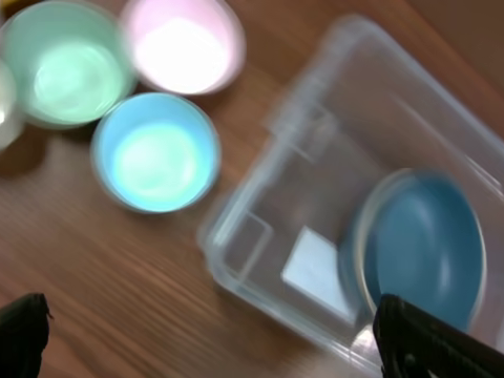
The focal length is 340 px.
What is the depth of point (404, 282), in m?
0.430
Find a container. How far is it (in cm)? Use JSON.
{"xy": [371, 121], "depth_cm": 41.7}
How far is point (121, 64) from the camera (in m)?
0.346
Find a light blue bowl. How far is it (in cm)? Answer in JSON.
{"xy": [155, 146], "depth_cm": 38.2}
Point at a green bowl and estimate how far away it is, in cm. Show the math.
Pixel: (62, 48)
Edge pixels: (15, 80), (121, 41)
Apparent size = √((121 − 15)² + (80 − 41)²) = 113 px
True size ≈ 11.9 cm
Distance from the camera = focal length × true size / apparent size = 340 × 11.9 / 113 = 35.8 cm
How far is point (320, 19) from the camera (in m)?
0.459
